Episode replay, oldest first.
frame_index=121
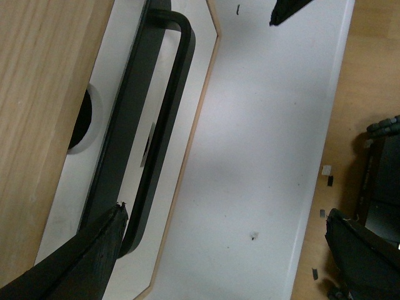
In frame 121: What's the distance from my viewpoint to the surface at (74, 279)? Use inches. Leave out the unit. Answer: 2.7
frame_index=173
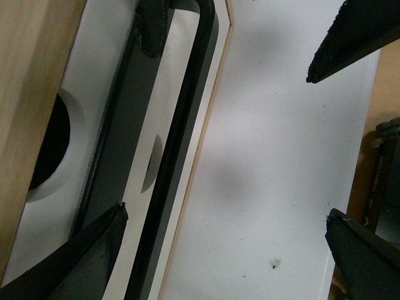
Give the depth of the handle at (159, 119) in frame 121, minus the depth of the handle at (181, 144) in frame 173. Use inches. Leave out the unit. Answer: 2.1
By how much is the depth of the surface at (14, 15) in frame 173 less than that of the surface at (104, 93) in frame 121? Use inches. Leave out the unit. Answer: 3.2
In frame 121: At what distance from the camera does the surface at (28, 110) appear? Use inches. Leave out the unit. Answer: 4.5
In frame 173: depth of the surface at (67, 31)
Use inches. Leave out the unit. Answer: 3.2
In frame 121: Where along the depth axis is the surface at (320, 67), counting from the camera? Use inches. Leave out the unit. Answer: 11.7
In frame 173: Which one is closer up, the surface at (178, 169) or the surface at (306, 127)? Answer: surface at (178, 169)
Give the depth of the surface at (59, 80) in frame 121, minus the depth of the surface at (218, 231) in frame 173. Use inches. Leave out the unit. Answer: -5.6
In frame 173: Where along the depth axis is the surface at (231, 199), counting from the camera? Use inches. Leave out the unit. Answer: 10.3
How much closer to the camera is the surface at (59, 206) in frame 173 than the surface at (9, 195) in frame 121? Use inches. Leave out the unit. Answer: 1.0
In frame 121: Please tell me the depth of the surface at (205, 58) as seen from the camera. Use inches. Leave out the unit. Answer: 12.1
